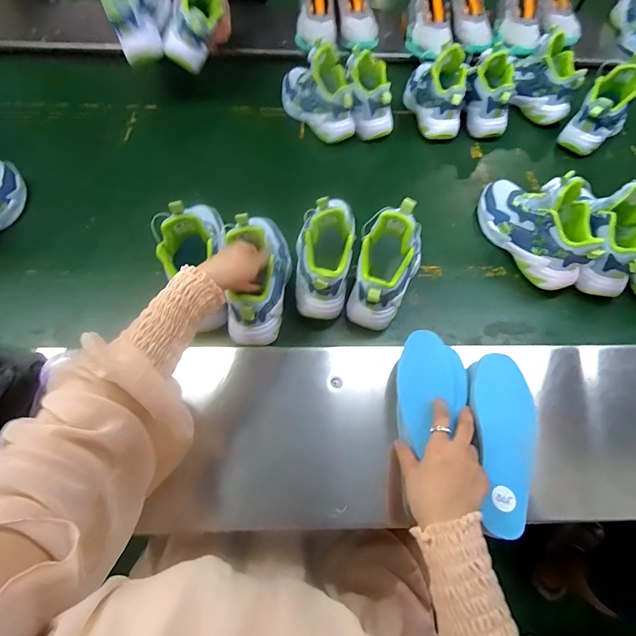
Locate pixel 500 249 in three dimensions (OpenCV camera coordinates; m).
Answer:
(0.346, -0.130, 0.708)

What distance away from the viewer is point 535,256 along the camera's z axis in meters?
0.646

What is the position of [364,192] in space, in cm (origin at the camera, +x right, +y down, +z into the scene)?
(10.0, -27.0, 80.2)

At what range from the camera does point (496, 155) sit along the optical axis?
83.8 centimetres

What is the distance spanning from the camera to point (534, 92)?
2.874ft

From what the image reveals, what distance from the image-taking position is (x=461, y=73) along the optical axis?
0.809 meters

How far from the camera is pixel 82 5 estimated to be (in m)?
1.073

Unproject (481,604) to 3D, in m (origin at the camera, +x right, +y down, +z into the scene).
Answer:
(0.147, 0.257, 0.334)

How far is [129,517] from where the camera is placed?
401mm

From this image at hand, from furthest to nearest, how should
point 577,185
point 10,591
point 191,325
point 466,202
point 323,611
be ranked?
point 466,202 > point 577,185 > point 191,325 > point 323,611 > point 10,591

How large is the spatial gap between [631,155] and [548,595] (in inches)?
46.72

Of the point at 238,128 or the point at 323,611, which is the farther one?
the point at 238,128

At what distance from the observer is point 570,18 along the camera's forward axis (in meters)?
0.987

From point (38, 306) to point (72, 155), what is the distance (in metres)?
0.414

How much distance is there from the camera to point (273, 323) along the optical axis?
55.9 centimetres

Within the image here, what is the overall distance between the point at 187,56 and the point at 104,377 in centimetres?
74.6

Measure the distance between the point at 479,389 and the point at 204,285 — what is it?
0.372m

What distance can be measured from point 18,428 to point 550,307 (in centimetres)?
75.6

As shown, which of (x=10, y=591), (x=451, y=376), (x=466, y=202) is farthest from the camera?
(x=466, y=202)

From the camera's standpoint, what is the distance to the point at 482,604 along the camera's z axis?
33.4 cm

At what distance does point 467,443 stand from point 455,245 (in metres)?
0.410

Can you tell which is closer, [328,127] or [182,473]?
[182,473]

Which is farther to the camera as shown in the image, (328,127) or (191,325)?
(328,127)
